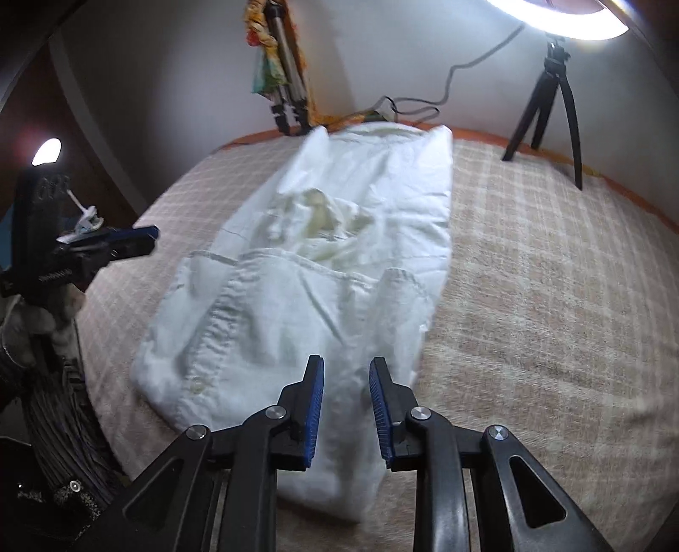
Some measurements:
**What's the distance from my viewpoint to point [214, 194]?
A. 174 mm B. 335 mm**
B. 335 mm

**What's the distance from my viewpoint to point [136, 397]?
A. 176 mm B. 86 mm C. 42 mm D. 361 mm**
A. 176 mm

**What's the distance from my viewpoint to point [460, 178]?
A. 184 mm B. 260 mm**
B. 260 mm

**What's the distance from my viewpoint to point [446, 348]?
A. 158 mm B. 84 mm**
A. 158 mm

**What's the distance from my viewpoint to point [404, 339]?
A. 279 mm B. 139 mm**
B. 139 mm

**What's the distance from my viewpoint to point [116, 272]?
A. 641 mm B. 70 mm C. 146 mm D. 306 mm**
D. 306 mm

